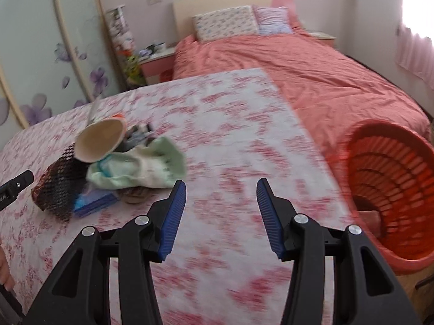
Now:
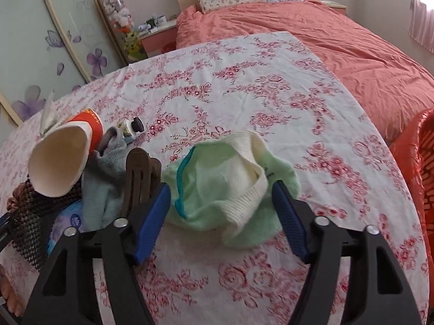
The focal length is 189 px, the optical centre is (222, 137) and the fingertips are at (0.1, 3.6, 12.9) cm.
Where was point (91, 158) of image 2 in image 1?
[123, 140]
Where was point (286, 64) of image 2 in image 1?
[251, 93]
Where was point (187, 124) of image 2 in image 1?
[180, 129]
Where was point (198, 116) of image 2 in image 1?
[187, 124]
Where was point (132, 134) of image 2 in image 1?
[146, 132]
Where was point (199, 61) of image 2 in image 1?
[191, 90]
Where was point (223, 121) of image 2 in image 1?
[203, 127]
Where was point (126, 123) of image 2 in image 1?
[141, 125]
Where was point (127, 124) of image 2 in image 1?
[142, 126]
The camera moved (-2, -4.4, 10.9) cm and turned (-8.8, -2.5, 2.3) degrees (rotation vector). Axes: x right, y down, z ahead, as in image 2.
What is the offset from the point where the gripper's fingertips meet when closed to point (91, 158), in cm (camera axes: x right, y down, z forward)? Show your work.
In image 1: (123, 140)
Lens distortion: large, but it has little effect on this depth
With the camera's turn undone = (123, 140) rotated by (8.8, 2.5, -2.3) degrees = (132, 115)
Shift in y = 115 - 158 = -43 px
Pixels from centre = 115 - 137 = -22 px
Depth = (focal length · move down - pixels from centre · move ahead) / shift = (189 · (-4.4) - (-22) · 10.9) / (-43) = (-831.6 - (-239.8)) / (-43) = -591.8 / (-43) = 13.8 cm
Right of the camera ≈ -11.7 cm
Down from the camera ≈ 1.9 cm
Offset = (right, down, depth) - fingertips = (-11.7, 1.9, 13.8) - (0.1, 3.6, 12.9) = (-11.8, -1.7, 0.9) cm
Between the fingers? no
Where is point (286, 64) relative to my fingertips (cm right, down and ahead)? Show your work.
In image 1: (251, 93)
Lens distortion: too large to triangulate
Depth by eye ≈ 23.3 cm
Right of the camera ≈ 8.8 cm
Down from the camera ≈ -9.9 cm
Offset = (right, down, depth) - fingertips = (8.8, -9.9, 23.3) - (0.1, 3.6, 12.9) = (8.7, -13.5, 10.4) cm
Between the fingers? no
